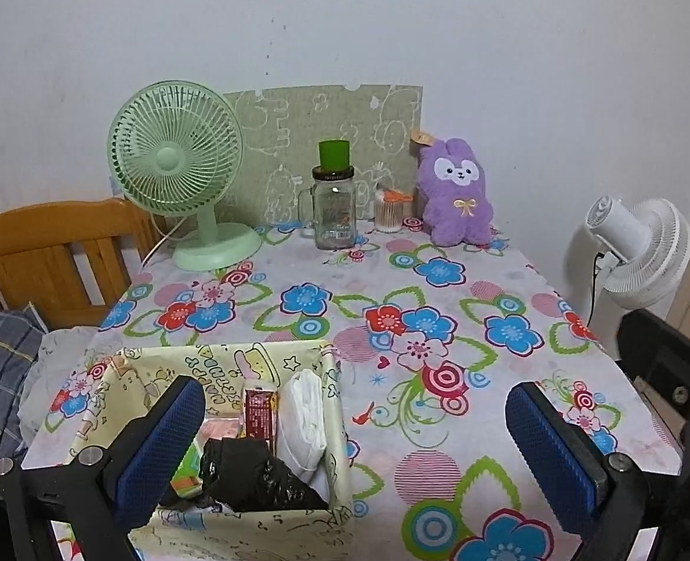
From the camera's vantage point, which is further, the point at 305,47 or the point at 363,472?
the point at 305,47

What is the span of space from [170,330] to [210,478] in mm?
321

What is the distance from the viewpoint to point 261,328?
1.520ft

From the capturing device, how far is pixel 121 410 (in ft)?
0.830

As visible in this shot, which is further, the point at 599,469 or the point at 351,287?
the point at 351,287

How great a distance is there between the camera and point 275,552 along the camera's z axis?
0.189 meters

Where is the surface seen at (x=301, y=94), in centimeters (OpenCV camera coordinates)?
(-8.5, -35.9, 63.3)

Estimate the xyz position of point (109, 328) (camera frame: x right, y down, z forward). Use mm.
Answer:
(-351, 73, 458)

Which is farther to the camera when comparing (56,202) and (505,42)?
(56,202)

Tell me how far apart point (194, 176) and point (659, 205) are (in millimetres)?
974

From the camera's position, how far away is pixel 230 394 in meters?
0.303

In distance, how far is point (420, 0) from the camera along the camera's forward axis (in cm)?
53.9

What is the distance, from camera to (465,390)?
0.356 m

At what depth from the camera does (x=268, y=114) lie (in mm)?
647

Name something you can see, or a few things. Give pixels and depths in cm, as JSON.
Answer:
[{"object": "purple plush rabbit", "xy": [452, 193], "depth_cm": 62.7}, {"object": "pale yellow fabric box", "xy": [231, 532], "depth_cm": 16.5}, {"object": "white folded cloth", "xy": [305, 420], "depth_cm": 23.4}, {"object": "flowered table", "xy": [408, 311], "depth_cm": 48.2}, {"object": "small orange-capped jar", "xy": [390, 211], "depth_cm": 68.0}, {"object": "white floor fan", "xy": [638, 252], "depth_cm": 63.1}]

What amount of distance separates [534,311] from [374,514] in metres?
0.359

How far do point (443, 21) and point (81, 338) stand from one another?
92.8 centimetres

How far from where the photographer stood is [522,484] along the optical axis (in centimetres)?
25.4
